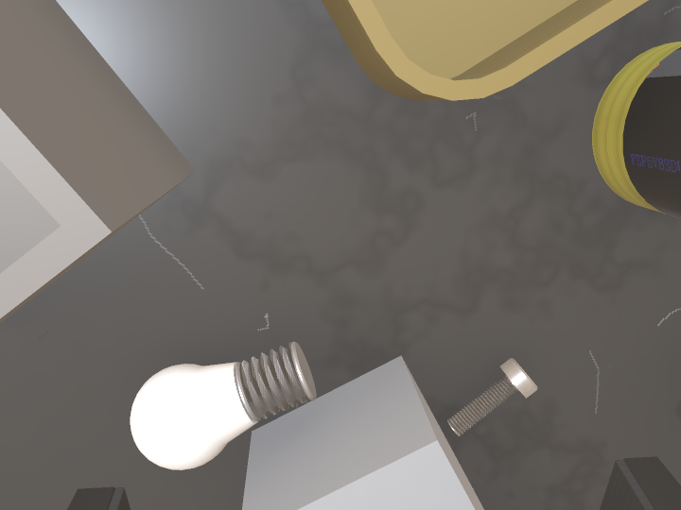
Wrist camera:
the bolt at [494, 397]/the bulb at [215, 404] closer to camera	bulb
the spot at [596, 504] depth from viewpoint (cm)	19
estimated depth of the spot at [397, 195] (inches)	6
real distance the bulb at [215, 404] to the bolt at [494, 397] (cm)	8
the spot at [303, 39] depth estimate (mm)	142
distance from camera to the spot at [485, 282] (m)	0.16
